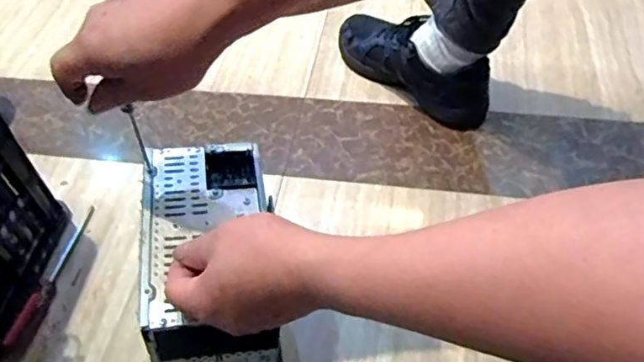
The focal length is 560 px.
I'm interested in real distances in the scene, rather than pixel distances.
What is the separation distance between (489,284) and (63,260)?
1.915 ft

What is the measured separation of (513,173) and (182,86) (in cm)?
48.4

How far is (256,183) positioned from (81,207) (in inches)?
14.22

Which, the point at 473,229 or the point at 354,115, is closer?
the point at 473,229

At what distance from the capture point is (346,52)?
0.843 metres

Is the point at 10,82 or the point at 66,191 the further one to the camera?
the point at 10,82

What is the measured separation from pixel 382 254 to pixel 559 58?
0.686 m

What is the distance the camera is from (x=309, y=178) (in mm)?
746

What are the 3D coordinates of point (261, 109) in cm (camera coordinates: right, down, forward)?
(-8.9, -10.5, 83.0)

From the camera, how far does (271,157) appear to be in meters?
0.772

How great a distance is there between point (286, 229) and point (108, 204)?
0.475 metres

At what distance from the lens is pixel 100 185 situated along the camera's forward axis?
0.763 m

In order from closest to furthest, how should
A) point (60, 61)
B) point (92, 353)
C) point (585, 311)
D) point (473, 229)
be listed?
point (585, 311)
point (473, 229)
point (60, 61)
point (92, 353)

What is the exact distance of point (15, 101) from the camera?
892 millimetres

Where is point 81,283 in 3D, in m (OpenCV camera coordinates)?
(-0.291, 0.124, 0.675)

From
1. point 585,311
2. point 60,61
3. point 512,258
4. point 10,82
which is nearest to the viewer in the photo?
point 585,311

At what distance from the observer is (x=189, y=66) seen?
37.4 centimetres

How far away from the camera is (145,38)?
35.7cm

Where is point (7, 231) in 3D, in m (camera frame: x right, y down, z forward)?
(-0.351, 0.057, 0.625)

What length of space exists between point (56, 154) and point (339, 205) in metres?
0.424

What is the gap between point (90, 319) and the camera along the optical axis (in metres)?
0.637

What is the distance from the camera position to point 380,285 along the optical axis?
0.952 feet

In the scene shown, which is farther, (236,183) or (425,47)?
(425,47)
